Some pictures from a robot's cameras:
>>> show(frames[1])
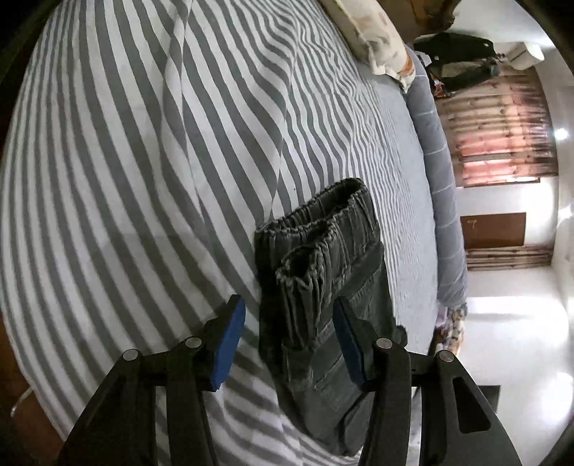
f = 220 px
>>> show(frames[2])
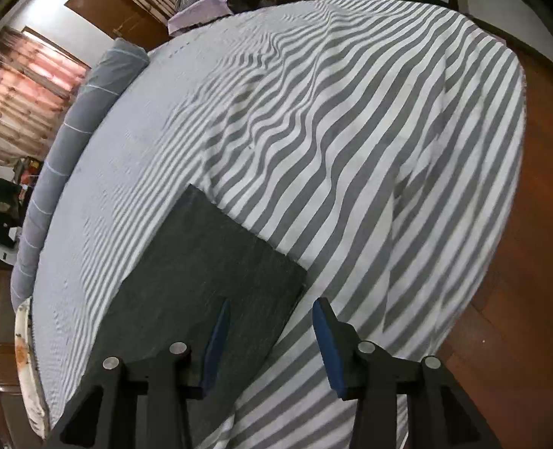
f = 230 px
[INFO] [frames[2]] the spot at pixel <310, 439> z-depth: 10.3 cm.
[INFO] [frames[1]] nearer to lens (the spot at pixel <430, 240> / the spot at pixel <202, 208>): The spot at pixel <202, 208>.
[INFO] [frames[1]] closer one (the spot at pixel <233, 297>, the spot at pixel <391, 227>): The spot at pixel <233, 297>.
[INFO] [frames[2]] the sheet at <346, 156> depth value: 14.7 cm.
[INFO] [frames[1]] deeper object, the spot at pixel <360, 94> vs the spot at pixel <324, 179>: The spot at pixel <360, 94>.
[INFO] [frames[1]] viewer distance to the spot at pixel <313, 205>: 17.3 cm.
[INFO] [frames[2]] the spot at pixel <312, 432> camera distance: 10.5 cm.
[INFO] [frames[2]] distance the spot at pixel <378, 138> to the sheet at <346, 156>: 2.7 cm.
